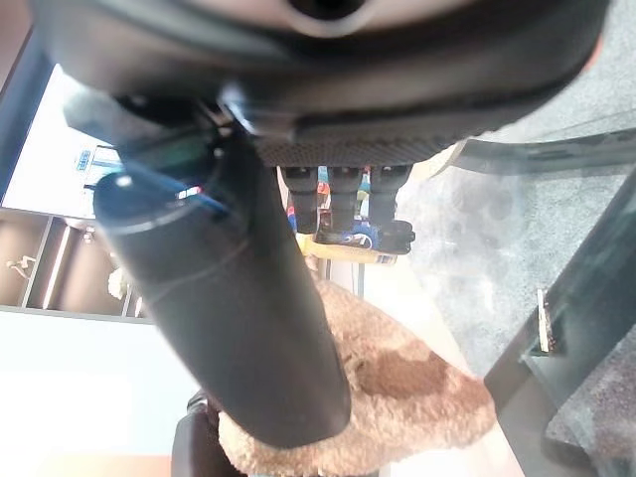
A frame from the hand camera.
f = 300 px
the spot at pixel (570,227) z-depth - 59 centimetres
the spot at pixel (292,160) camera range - 8 centimetres
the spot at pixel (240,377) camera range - 7 centimetres
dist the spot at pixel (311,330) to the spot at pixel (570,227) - 72 centimetres
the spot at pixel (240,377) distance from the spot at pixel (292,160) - 6 centimetres
